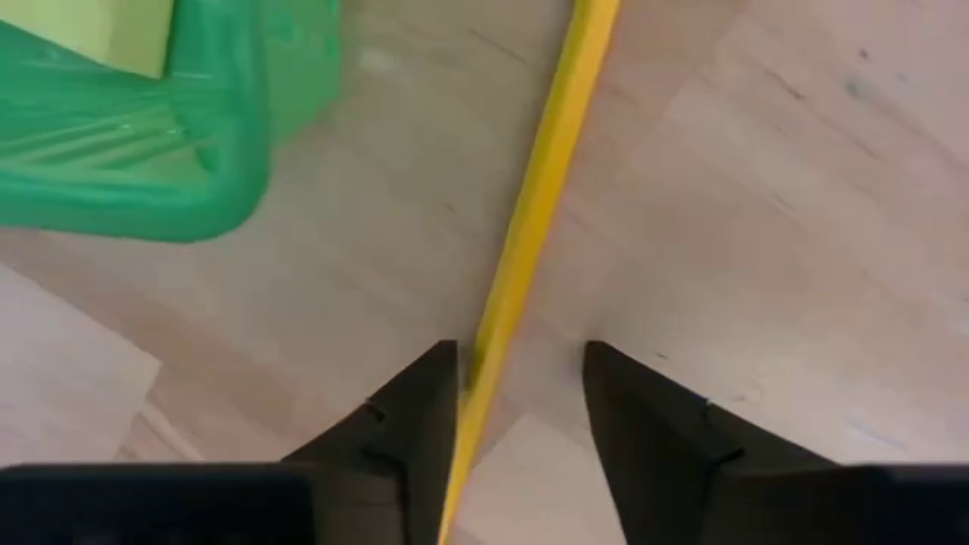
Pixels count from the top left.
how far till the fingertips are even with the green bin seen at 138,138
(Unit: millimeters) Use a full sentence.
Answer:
The forward offset of the green bin seen at 138,138 from the gripper's fingertips along the gripper's axis is 9 mm.
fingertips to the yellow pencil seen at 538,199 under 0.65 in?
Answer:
No.
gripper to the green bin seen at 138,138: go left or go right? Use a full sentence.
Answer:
In this image, the green bin seen at 138,138 sits on the gripper's left.
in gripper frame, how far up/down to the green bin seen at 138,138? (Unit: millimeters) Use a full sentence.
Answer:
The TCP, moving up or down in the gripper frame to center on the green bin seen at 138,138, needs to go 47 mm up.
